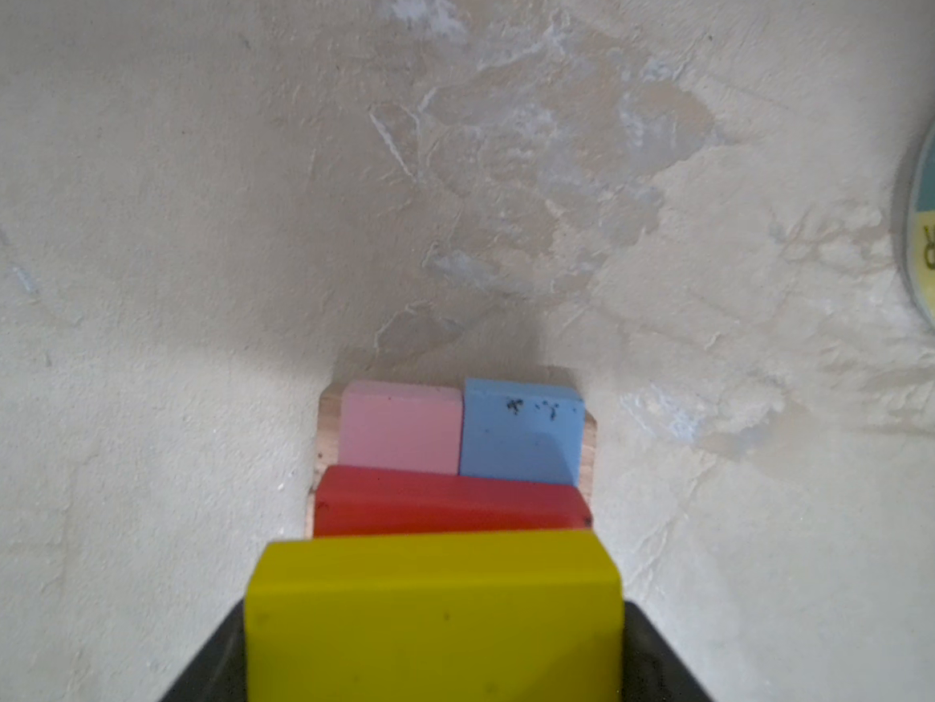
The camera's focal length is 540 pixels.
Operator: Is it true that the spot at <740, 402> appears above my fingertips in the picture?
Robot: Yep
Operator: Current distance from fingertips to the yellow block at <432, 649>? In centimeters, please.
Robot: 1.0 cm
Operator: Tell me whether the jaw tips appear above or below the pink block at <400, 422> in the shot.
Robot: Below
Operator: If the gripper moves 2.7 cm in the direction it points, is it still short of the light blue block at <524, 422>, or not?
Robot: Yep
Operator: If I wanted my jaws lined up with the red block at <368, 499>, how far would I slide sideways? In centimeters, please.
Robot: 1.4 cm to the left
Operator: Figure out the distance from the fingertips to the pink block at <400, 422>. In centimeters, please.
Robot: 4.1 cm
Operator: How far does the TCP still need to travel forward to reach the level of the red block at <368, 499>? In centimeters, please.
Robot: 2.2 cm
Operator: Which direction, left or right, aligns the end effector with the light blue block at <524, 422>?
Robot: Right
